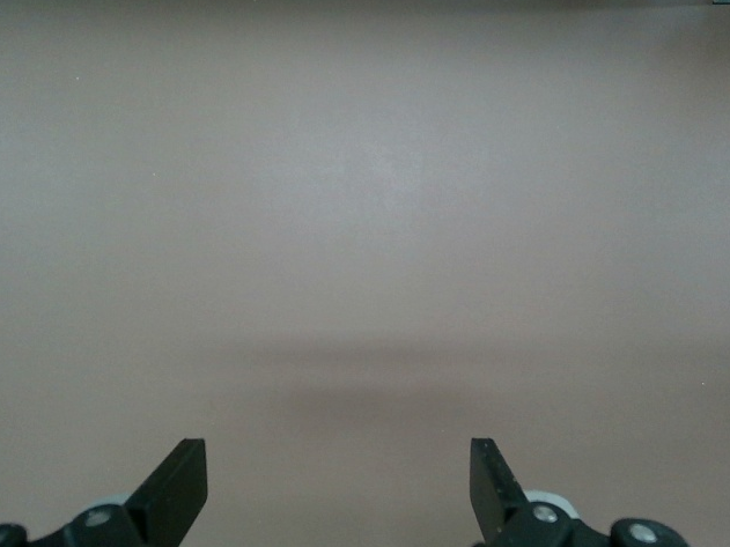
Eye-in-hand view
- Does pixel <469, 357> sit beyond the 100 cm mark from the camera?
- Nope
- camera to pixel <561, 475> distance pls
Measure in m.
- Maybe 0.647 m.
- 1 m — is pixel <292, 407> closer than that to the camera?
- Yep
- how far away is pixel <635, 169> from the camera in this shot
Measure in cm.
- Approximately 60.9 cm.
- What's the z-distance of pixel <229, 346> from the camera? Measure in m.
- I'd say 0.648 m.
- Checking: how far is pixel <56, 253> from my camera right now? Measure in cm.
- Roughly 64.4 cm from the viewpoint.
